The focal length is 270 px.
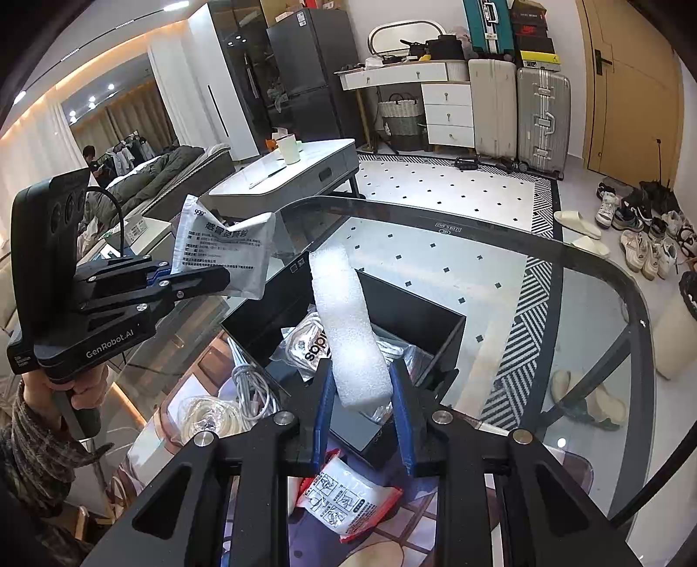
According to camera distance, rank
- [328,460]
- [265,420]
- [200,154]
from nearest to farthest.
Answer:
[265,420], [328,460], [200,154]

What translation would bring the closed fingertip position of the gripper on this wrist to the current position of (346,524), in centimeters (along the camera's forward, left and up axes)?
(1.0, 1.2, -11.8)

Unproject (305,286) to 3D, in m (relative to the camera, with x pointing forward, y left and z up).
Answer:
(0.278, 0.059, 0.016)

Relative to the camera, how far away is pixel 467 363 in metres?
0.65

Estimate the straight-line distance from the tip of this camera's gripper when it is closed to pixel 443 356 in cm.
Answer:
6.6

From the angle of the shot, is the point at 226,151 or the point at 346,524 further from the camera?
the point at 226,151

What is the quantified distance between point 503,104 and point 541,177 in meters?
0.52

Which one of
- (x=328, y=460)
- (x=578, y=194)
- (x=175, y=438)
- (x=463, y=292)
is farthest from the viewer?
(x=578, y=194)

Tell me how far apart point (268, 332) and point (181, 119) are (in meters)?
3.63

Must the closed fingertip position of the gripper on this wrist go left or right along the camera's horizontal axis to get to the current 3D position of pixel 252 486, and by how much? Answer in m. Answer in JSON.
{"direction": "left", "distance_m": 0.027}

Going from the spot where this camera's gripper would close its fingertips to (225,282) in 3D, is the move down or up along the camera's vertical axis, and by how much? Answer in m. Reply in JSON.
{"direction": "up", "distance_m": 0.051}

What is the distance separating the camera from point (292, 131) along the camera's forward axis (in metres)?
2.16

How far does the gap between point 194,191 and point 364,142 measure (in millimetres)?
1459

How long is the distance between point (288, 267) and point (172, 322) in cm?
30.0

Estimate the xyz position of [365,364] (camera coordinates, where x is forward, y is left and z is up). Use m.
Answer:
(0.112, -0.002, -0.026)

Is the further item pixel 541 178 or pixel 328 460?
pixel 541 178

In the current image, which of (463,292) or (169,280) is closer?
(169,280)

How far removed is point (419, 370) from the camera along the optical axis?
23.0 cm

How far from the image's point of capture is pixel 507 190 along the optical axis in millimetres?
1218

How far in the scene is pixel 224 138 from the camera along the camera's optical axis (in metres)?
2.67

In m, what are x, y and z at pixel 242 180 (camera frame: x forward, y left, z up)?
(1.076, 0.559, 0.570)

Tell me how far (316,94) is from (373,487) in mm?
2404

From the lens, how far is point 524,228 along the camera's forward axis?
98.4 cm

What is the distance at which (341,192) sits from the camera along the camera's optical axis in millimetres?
1445

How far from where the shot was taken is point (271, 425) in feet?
0.24

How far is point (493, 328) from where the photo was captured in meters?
0.69

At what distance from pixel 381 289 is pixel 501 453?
0.569ft
